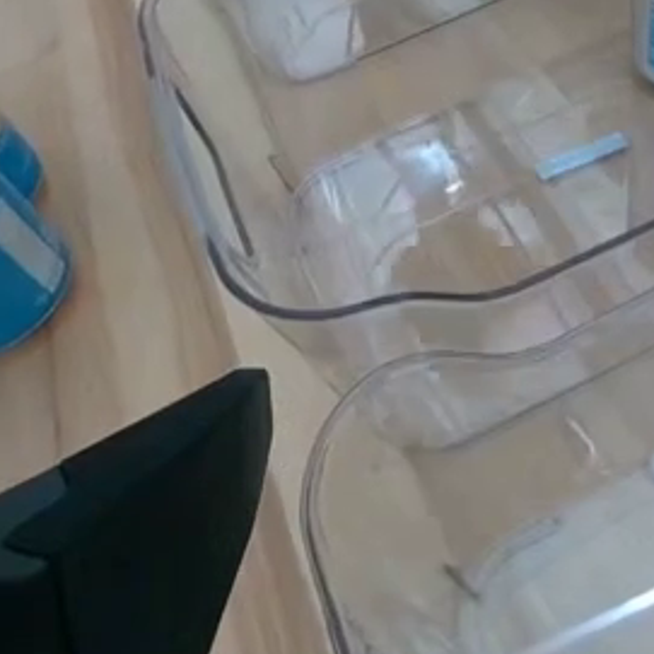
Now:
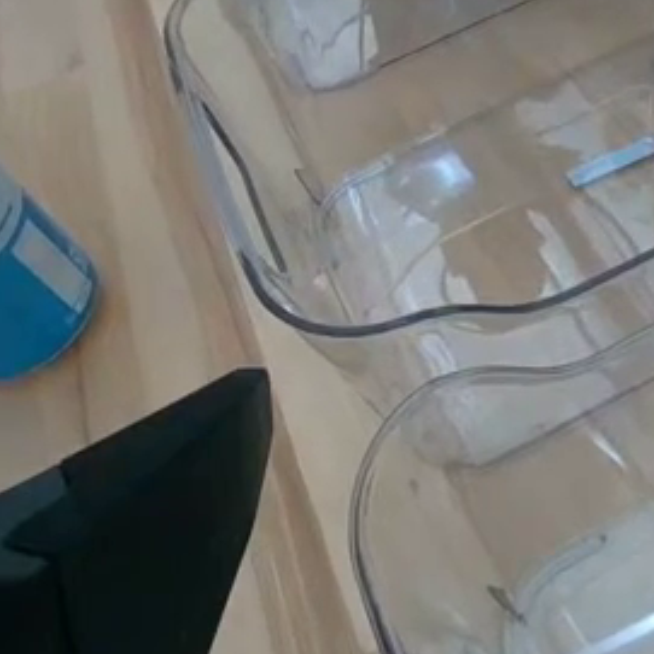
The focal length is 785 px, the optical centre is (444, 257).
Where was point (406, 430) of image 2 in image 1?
[371, 414]
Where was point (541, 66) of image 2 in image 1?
[515, 60]
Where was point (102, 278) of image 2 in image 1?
[74, 259]
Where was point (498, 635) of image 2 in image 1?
[453, 614]
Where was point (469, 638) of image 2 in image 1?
[424, 617]
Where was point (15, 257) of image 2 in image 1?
out of view
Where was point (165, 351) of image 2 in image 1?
[136, 332]
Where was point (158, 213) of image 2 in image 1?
[132, 196]
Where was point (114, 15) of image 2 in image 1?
out of view
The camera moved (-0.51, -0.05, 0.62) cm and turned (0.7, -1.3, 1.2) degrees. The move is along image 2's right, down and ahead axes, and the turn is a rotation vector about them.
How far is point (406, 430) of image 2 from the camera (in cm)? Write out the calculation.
Same point in image 1: (371, 414)
Lens distortion: small
With the camera's turn undone = (371, 414) rotated by (-0.7, 1.3, -1.2) degrees = (392, 425)
Parallax in x = 392 - 406 = -14 px
Pixels from centre = 392 - 444 = -52 px
Depth = (focal length · move right - pixels from centre · move ahead) / parallax = (785 · (-0.51) - (-52) · 0.62) / (-14) = (-400.35 - (-32.24)) / (-14) = -368.11 / (-14) = 26.3 cm
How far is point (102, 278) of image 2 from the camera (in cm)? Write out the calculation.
Same point in image 1: (74, 259)
Lens distortion: small
With the camera's turn undone = (74, 259) rotated by (-0.7, 1.3, -1.2) degrees = (96, 276)
Parallax in x = 96 - 102 = -6 px, too small to triangulate
Depth ≈ 34.1 cm
